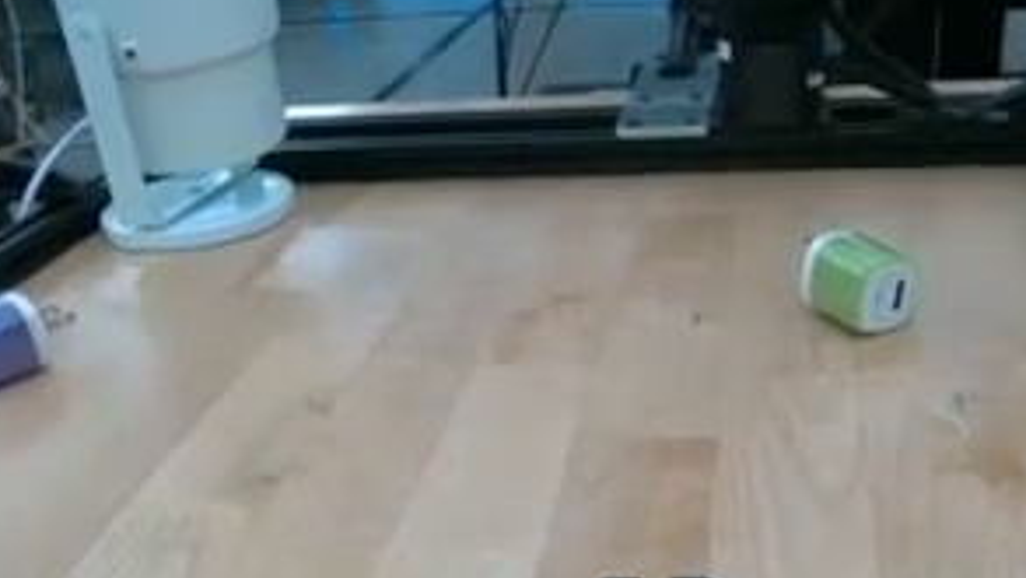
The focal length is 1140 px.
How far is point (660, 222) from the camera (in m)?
0.552
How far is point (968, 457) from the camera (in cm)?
35.4
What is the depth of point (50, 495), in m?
0.378
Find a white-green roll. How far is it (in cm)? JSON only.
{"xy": [859, 285], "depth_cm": 42.1}
